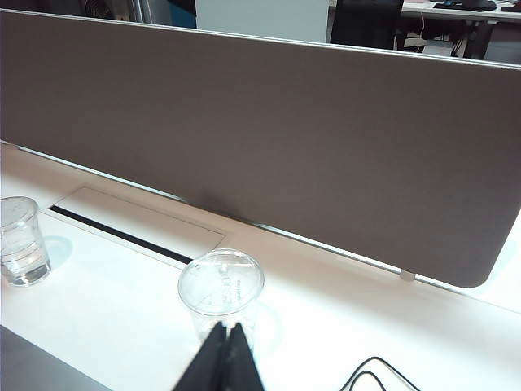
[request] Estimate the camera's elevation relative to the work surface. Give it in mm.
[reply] around 451 millimeters
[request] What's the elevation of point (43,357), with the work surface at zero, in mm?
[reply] around 18 millimeters
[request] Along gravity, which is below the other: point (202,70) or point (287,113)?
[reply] point (287,113)
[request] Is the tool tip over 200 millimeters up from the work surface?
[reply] yes
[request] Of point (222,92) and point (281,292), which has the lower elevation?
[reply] point (281,292)
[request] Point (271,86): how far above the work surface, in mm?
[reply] around 292 millimeters
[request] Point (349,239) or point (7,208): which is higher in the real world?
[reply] point (7,208)
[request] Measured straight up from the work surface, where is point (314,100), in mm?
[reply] around 282 millimeters
